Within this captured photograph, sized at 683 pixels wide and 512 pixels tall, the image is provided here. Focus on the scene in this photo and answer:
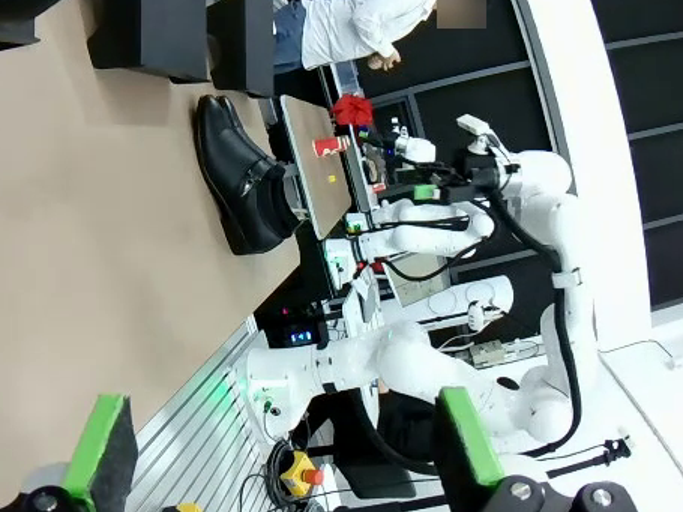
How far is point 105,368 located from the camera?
0.473 metres

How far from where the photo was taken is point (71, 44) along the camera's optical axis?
1.688ft

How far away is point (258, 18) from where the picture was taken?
100.6 cm

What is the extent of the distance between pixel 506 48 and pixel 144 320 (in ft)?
13.258

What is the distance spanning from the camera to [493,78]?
4.009 meters

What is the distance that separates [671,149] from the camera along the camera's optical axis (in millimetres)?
3696

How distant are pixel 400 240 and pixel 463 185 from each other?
3.881ft

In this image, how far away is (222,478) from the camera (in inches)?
36.68

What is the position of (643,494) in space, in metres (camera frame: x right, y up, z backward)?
(1.689, -1.295, -2.482)

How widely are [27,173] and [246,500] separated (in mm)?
817

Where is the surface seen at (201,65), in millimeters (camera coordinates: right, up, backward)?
(-195, 273, -727)

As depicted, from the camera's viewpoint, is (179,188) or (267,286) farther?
(267,286)

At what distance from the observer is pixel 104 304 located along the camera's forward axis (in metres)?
0.495

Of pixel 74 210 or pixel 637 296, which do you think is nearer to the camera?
pixel 74 210

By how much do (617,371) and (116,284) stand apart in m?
3.946

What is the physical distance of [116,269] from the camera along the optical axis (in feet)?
1.737

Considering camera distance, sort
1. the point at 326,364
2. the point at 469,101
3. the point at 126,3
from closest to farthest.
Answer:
the point at 126,3 < the point at 326,364 < the point at 469,101

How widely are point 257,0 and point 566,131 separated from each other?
3.364m

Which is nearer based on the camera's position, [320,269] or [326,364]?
[326,364]

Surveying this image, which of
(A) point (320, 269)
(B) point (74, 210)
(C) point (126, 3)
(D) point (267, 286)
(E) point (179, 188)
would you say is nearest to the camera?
(B) point (74, 210)

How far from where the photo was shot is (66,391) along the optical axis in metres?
0.409

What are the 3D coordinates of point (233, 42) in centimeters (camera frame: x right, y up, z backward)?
(-19.4, 39.6, -94.2)

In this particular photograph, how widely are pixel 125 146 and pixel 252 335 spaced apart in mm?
712
